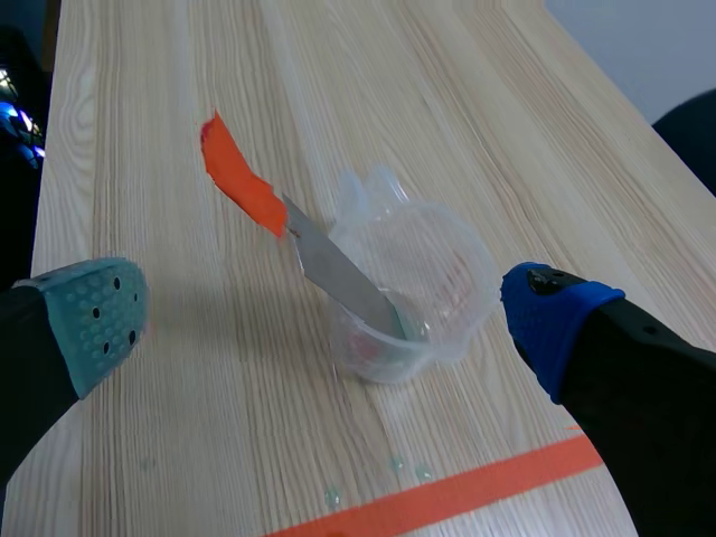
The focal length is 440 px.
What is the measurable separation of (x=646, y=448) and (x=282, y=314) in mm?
245

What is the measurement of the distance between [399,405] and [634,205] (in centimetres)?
30.5

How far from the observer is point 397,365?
0.273 m

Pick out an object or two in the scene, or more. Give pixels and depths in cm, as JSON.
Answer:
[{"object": "cup", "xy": [416, 294], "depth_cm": 32.0}]

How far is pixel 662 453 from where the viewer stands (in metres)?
0.069

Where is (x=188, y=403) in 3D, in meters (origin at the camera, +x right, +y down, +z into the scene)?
(-0.103, 0.080, 0.256)

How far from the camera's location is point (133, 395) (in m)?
0.253

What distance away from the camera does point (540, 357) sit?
99 millimetres

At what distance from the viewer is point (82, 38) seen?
1.374ft

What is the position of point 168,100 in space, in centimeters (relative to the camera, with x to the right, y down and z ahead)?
(-17.6, -15.0, 39.0)

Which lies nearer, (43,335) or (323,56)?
(43,335)

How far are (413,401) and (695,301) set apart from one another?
0.262m

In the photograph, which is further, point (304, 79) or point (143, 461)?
point (304, 79)

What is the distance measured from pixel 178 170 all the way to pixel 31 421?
11.85 inches

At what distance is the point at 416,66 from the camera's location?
0.477 m

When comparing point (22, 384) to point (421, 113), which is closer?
point (22, 384)

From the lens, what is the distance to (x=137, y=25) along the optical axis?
442mm

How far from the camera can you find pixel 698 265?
1.246 ft
